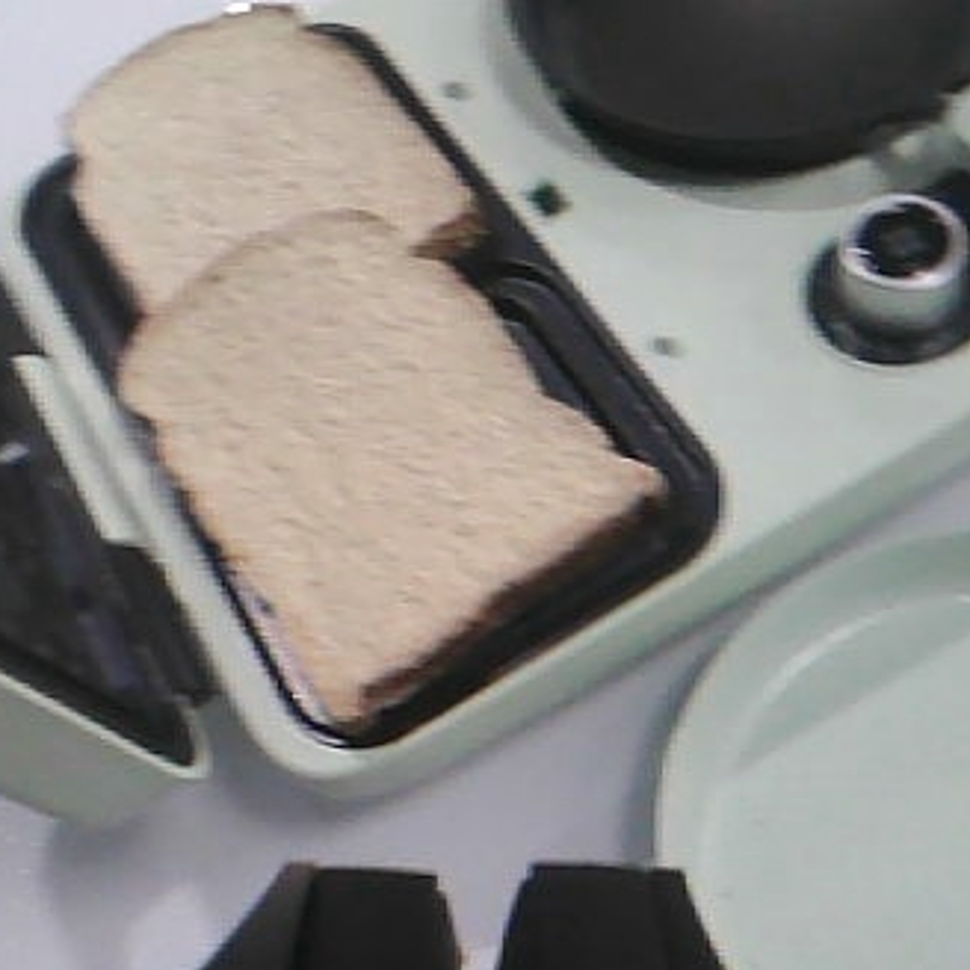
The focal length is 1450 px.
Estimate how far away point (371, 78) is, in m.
0.470
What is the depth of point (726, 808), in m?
0.405
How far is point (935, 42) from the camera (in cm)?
44.0
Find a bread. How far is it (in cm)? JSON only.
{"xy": [246, 125], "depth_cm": 47.3}
